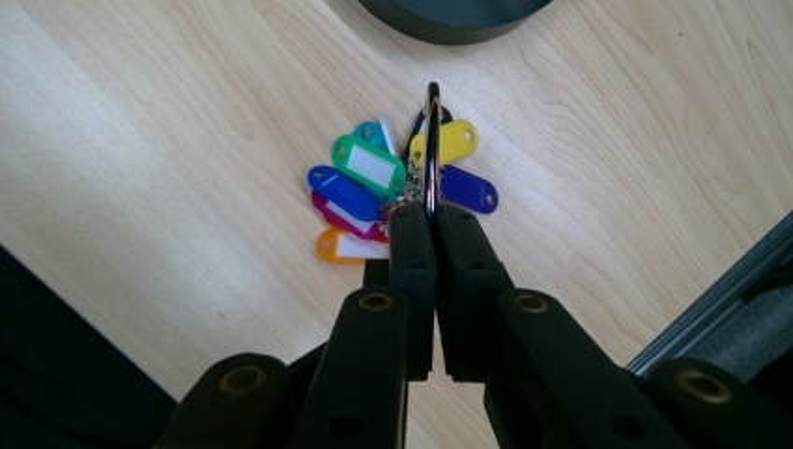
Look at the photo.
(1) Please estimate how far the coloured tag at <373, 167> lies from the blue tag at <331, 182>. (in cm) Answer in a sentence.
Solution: The segment joining the coloured tag at <373, 167> and the blue tag at <331, 182> has a length of 2.4 centimetres.
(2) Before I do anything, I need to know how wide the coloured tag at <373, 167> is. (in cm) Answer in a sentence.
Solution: The width of the coloured tag at <373, 167> is 2.0 centimetres.
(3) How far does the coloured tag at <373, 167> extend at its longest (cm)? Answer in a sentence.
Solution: In the real world, the longest dimension of the coloured tag at <373, 167> is about 4.3 centimetres.
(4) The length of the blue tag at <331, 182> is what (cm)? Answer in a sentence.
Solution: The maximum extent of the blue tag at <331, 182> is roughly 4.7 centimetres.
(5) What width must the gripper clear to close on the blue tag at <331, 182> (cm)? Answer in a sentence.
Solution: Side to side, the width of the blue tag at <331, 182> is about 1.6 centimetres.
